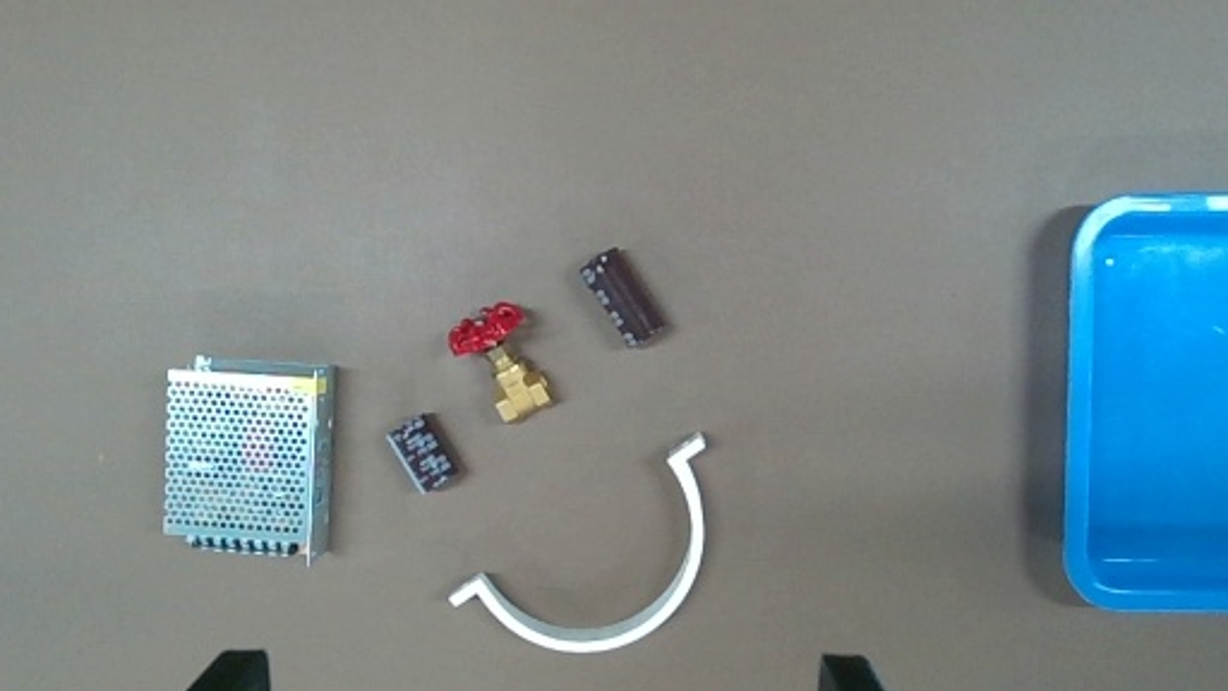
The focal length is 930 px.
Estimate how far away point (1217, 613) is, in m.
0.583
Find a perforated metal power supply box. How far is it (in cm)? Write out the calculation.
Pixel: (250, 425)
Endpoints: (245, 553), (252, 361)
Size in the image = √((252 - 245)² + (553 - 361)²) = 192 px
True size ≈ 12.7 cm
Distance = focal length · true size / size in the image = 930 · 12.7 / 192 = 61.5 cm
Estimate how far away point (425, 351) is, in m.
0.630
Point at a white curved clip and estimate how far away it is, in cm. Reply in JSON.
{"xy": [581, 641], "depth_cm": 61.6}
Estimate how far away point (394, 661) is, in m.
0.643
